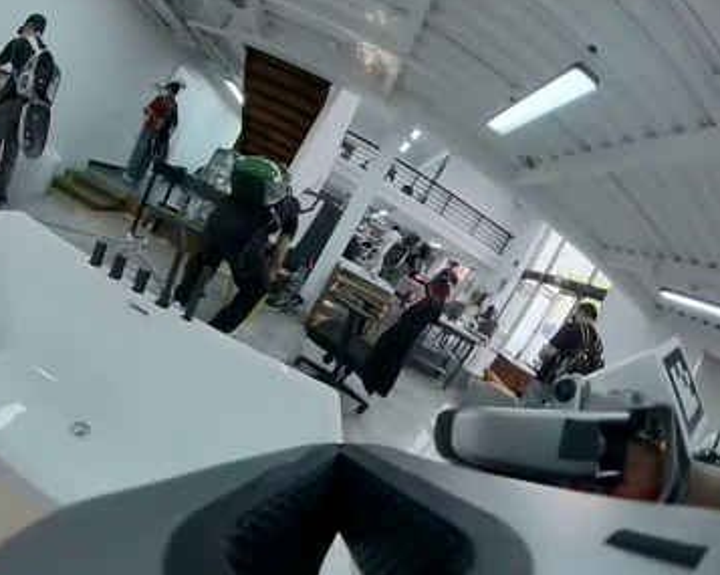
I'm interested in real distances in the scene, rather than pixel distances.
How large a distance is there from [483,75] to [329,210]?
2.059 meters

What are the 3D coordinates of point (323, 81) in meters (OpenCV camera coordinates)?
(-0.390, -2.416, 3.180)

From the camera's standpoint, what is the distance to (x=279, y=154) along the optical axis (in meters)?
4.381

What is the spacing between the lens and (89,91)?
222.9 cm

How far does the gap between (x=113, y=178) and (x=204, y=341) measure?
142.15 inches

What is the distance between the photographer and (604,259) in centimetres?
335.4

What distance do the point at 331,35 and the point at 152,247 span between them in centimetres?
261.3

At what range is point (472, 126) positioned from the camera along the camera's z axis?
9.187 ft

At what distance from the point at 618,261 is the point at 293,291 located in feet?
12.722

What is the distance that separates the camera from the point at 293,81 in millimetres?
3226

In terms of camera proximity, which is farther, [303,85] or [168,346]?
[303,85]

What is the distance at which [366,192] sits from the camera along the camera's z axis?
10.036 ft

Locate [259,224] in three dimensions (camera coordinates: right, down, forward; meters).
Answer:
(-0.574, -0.362, 1.670)

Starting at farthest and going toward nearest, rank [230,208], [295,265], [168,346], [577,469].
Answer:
[295,265]
[230,208]
[168,346]
[577,469]

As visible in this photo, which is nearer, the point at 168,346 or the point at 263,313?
the point at 168,346

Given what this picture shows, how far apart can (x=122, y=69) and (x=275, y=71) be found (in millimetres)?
1823

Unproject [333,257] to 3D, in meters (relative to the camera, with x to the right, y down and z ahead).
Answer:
(-0.269, -0.316, 3.138)

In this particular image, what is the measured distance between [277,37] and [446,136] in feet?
6.719

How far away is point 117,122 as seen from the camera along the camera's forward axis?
2.884 m

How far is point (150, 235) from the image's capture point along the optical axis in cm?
267.0

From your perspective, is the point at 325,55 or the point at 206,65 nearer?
the point at 325,55

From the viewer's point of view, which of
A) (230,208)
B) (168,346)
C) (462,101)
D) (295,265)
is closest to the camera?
(168,346)

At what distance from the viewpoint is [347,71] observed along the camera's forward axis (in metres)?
2.703
